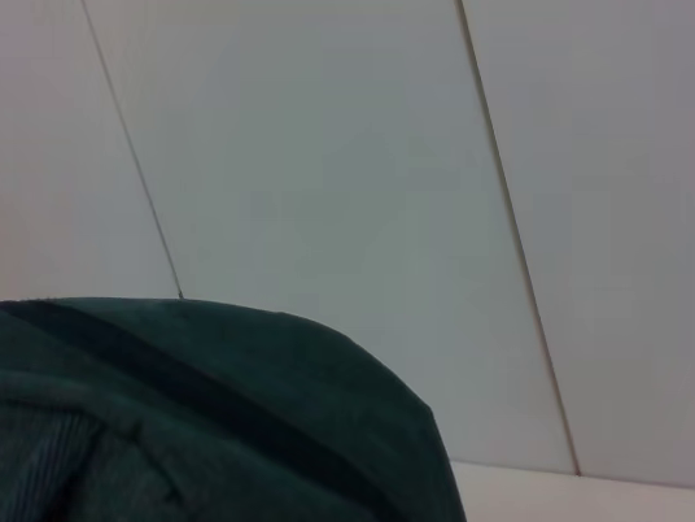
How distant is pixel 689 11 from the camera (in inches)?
15.09

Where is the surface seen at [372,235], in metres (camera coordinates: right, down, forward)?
(0.018, -0.018, 0.553)

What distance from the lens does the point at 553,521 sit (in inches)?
18.88

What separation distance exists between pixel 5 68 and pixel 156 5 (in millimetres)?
284

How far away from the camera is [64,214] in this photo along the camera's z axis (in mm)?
834

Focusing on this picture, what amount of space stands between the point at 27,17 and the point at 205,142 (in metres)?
0.269

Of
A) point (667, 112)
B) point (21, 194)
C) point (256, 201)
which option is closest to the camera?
point (667, 112)

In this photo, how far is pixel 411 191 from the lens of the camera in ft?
1.704

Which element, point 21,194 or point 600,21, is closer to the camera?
point 600,21

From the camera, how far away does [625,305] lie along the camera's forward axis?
44.9cm

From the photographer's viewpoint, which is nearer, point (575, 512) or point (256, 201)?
point (575, 512)

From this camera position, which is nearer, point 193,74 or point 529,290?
point 529,290

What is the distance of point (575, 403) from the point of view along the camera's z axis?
490 mm

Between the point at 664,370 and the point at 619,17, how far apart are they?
0.634ft

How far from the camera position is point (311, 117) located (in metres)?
0.556

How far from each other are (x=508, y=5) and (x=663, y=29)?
3.36 inches

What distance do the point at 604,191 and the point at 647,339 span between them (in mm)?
87

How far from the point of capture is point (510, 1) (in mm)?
439

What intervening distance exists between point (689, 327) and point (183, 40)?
0.422 meters

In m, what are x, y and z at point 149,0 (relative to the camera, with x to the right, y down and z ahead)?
(-0.159, -0.209, 0.632)

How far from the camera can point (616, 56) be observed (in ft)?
1.350

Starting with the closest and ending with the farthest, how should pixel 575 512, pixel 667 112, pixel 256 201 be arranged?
pixel 667 112 < pixel 575 512 < pixel 256 201

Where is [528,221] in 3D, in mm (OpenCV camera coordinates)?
(108, -24, 473)
